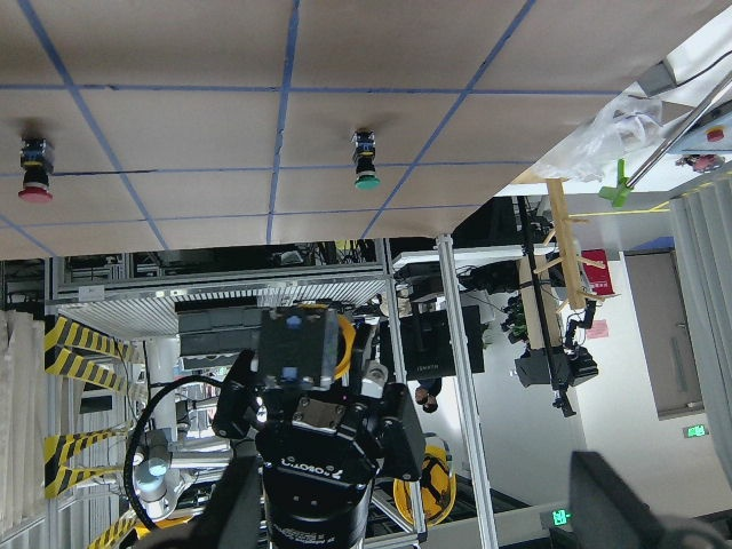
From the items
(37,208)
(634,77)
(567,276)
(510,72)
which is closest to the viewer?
(510,72)

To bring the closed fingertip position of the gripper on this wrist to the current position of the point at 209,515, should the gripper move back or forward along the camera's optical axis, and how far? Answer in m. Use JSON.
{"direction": "back", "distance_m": 0.044}

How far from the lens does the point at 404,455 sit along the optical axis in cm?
34.8

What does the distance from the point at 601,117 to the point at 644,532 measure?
93.9 cm

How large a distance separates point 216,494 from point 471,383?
1303 millimetres

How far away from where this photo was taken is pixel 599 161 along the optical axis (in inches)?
40.20

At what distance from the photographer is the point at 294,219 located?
46.05 inches

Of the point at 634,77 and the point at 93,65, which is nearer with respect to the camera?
the point at 93,65

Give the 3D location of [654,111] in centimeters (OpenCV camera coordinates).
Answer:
(52.2, -30.2, 96.8)

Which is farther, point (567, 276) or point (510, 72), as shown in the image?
point (567, 276)

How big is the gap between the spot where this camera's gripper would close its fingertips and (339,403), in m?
0.186

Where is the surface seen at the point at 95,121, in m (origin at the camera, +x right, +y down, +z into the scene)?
(-0.350, -0.198, 0.678)

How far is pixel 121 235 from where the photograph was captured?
1136 mm

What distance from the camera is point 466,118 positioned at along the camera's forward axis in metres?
0.792

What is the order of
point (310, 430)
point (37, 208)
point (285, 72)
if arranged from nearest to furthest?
point (310, 430)
point (285, 72)
point (37, 208)

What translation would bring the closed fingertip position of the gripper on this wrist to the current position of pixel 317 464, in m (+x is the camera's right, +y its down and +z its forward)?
(-0.046, 0.065, 0.185)

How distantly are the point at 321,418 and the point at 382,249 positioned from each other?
1.789 meters

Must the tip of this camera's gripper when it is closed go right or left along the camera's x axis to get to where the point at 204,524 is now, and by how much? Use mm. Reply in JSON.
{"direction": "left", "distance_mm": 48}

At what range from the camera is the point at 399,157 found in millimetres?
902

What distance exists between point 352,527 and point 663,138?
3.422 ft

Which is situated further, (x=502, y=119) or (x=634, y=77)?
(x=502, y=119)

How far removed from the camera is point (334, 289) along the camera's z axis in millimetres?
2205

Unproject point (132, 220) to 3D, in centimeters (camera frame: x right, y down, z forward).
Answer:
(-47.2, -11.3, 105.6)

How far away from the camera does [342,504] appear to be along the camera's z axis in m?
0.351

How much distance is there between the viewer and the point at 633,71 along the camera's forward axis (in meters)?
0.712

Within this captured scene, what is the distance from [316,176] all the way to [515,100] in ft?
1.196

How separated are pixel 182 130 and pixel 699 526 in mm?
740
